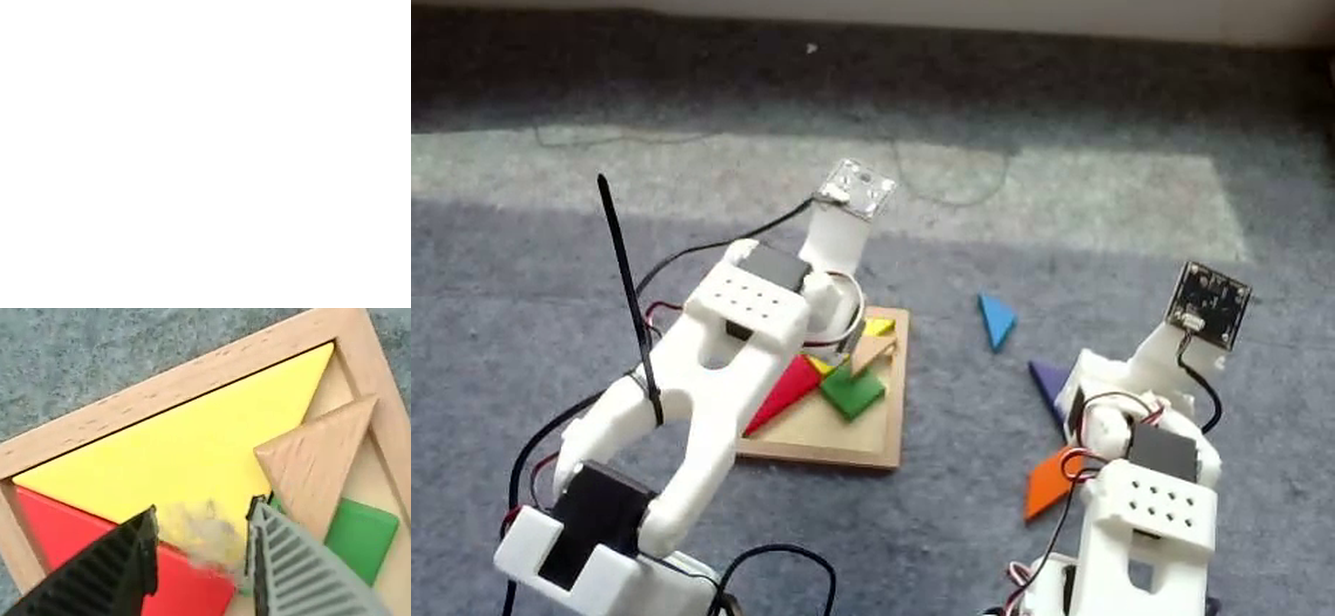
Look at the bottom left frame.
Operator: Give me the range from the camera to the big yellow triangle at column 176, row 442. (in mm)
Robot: 144
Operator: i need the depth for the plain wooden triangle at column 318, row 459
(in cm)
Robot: 13.9
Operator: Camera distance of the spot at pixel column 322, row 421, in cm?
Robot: 13.8
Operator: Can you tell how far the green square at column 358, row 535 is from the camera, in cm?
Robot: 14.8
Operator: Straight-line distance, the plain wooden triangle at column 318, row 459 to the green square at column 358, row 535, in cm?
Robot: 2.6
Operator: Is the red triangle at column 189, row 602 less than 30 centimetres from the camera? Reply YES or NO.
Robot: YES.
